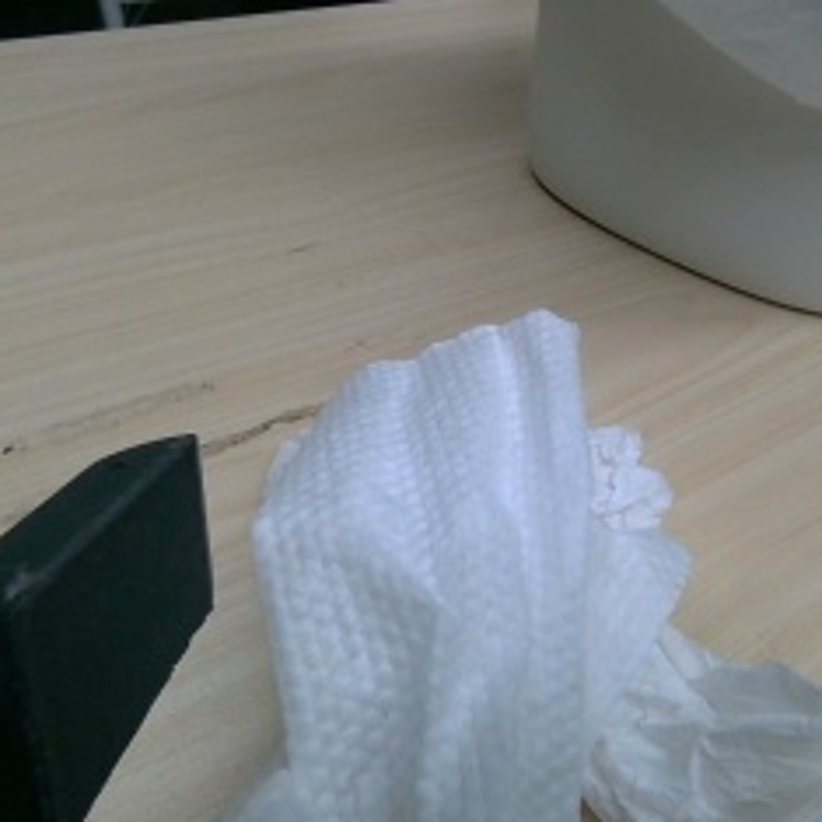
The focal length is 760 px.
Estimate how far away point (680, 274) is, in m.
0.29
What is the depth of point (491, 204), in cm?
31.5
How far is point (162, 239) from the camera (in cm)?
27.7
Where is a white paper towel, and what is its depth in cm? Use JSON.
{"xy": [470, 564], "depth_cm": 13.2}
